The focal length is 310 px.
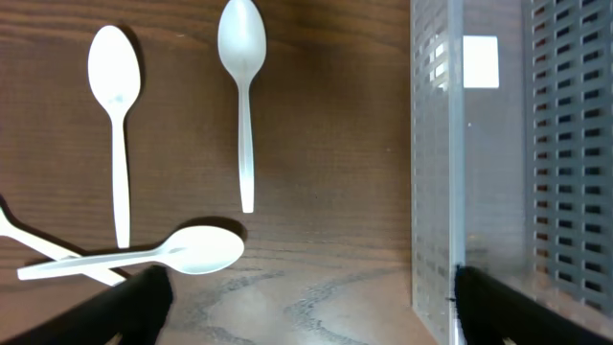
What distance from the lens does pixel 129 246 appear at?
9.56 inches

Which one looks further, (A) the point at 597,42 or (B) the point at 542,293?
(B) the point at 542,293

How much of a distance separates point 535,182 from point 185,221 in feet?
0.966

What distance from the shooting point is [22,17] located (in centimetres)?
23.8

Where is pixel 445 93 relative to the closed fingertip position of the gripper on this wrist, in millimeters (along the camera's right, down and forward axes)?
(85, -83, 95)

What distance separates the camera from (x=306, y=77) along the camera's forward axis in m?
0.257

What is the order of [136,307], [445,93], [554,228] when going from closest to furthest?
1. [136,307]
2. [445,93]
3. [554,228]

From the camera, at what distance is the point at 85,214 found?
0.240m

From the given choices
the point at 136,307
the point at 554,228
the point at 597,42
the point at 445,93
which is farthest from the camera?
the point at 554,228

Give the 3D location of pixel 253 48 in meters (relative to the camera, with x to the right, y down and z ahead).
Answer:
(-0.044, -0.099, 0.246)

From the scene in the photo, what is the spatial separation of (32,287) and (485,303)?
12.05 inches

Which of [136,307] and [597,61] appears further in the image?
[597,61]

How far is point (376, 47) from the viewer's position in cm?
26.3

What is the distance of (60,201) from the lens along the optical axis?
9.39 inches

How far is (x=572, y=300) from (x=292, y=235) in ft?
0.721

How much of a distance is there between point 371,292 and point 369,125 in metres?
0.140

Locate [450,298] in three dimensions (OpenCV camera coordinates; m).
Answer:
(0.085, 0.076, 0.186)

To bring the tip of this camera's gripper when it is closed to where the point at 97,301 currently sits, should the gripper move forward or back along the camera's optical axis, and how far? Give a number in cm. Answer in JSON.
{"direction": "back", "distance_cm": 2.7}

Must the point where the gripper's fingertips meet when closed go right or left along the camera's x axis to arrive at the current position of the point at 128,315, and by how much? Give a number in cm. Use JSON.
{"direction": "left", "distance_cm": 4.4}

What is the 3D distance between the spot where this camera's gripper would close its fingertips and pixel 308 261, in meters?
0.165

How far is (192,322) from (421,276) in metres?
0.185

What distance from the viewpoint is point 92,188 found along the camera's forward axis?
0.790ft

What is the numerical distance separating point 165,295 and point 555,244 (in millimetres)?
285

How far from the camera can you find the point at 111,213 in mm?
242

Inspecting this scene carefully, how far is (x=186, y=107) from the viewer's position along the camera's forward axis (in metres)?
0.248

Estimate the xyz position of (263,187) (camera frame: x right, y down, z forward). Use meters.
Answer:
(-0.037, 0.012, 0.253)

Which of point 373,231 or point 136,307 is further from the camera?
point 373,231
